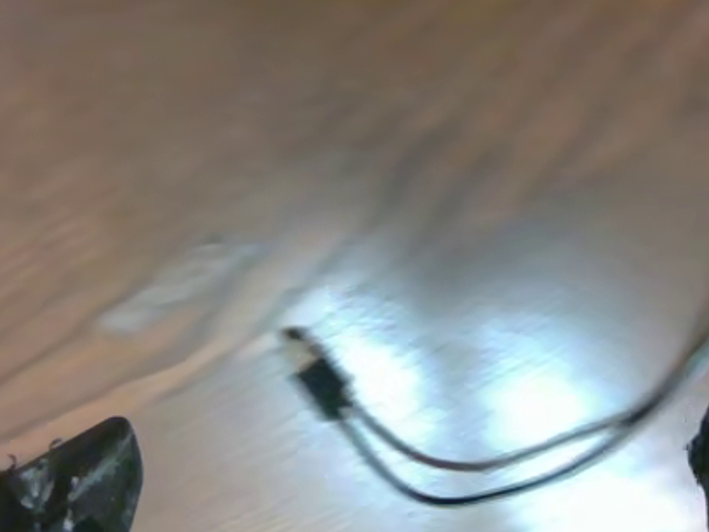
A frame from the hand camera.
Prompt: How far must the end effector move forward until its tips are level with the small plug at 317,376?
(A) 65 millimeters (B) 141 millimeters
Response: B

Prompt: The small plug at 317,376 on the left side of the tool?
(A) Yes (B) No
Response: A

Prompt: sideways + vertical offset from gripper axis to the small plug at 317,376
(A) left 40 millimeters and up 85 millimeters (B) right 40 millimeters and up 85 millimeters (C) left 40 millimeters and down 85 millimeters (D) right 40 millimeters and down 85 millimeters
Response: C

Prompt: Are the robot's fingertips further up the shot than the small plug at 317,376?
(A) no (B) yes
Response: A

